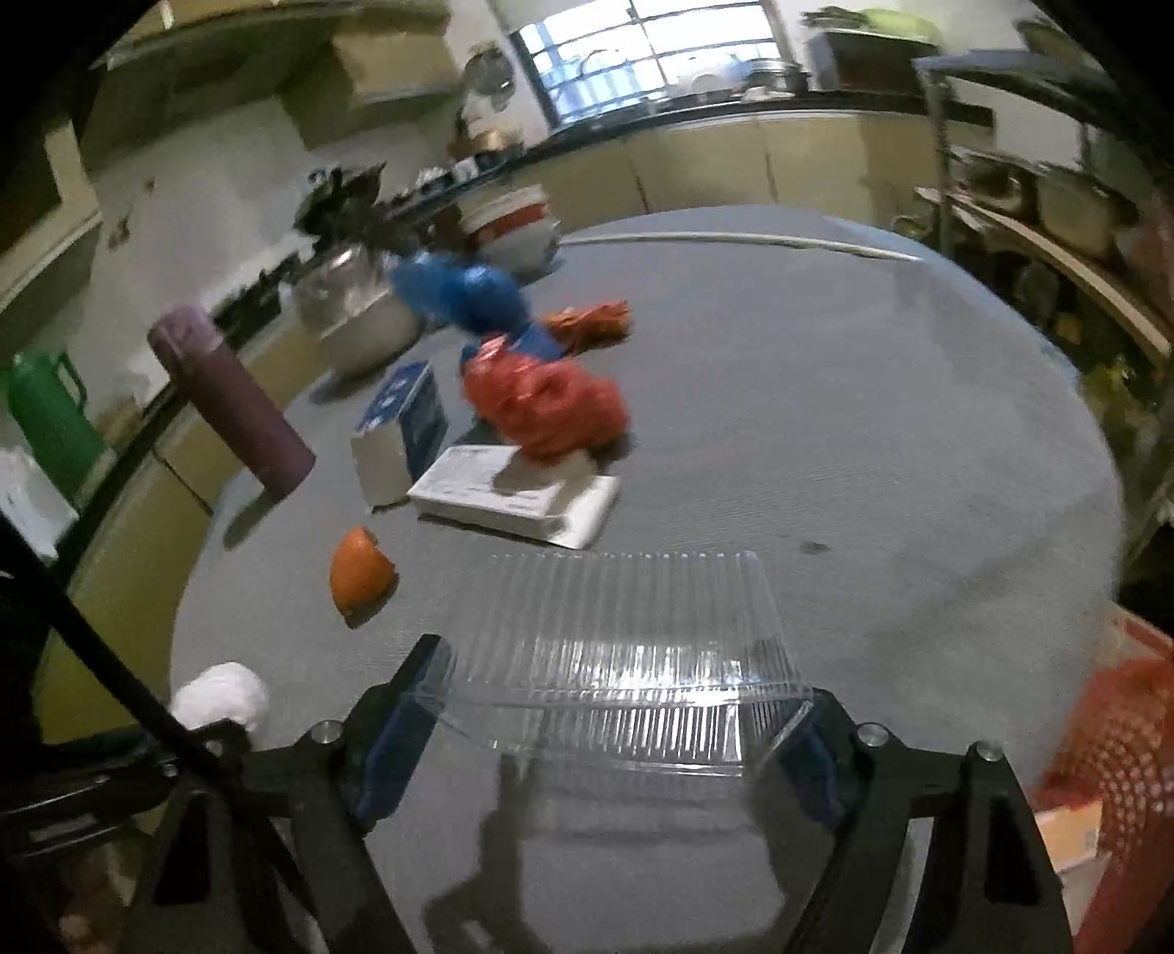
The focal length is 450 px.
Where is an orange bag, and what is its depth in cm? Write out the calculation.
Pixel: (552, 409)
Edge pixels: (520, 446), (566, 359)
Size in the image = sqrt((566 - 520)^2 + (446 - 359)^2) = 98 px
Physical size ≈ 4.9 cm
Depth = focal length * physical size / size in the image = 450 * 4.9 / 98 = 22.5 cm
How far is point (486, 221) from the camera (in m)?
0.450
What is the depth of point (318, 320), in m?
0.445
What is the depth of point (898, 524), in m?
0.155
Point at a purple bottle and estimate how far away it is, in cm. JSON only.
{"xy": [263, 432], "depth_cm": 34.4}
